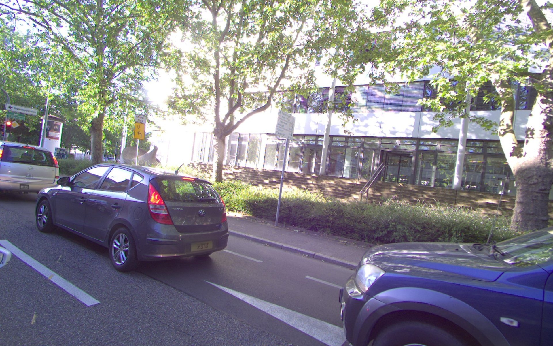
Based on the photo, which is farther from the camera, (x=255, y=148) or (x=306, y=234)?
(x=255, y=148)

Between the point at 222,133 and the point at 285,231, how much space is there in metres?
5.19

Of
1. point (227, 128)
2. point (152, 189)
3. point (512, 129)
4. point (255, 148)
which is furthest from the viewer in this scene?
point (255, 148)

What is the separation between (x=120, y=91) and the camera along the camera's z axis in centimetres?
2030

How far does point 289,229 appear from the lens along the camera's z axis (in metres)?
9.06

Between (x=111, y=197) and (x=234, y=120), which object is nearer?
(x=111, y=197)

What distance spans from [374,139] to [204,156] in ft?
55.8

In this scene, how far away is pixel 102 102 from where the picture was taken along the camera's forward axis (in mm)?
15164

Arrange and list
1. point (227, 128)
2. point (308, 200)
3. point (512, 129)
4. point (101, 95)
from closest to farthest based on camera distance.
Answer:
1. point (512, 129)
2. point (308, 200)
3. point (227, 128)
4. point (101, 95)

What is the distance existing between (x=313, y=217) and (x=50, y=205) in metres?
6.49

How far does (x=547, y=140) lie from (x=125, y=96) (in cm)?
1997

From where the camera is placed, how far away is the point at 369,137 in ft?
68.9

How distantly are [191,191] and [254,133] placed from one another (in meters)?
22.3

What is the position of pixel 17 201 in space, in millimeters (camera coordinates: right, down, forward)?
(-7430, 584, 8110)

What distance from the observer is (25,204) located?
8027mm

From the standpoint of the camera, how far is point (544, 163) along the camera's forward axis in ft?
21.6

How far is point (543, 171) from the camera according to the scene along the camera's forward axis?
6530mm

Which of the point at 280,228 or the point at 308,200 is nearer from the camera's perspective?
the point at 280,228

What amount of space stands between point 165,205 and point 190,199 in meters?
0.46

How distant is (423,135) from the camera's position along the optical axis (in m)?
18.9

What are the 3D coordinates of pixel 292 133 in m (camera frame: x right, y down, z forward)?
(0.49, -1.49, 9.32)

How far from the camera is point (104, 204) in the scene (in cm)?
429

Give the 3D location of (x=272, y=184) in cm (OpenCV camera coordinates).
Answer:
(-35, 23, 1777)
